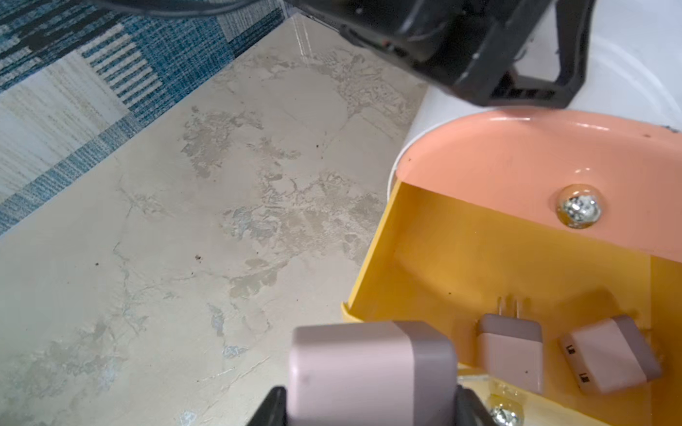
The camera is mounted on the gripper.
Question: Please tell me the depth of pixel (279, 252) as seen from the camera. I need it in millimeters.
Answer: 421

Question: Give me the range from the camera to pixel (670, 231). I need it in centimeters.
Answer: 16.3

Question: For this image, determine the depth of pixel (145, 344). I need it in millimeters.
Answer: 392

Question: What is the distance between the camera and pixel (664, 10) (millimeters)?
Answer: 181

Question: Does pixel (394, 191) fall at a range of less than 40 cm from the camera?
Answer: Yes

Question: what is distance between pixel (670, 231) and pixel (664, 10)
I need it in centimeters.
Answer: 12.5

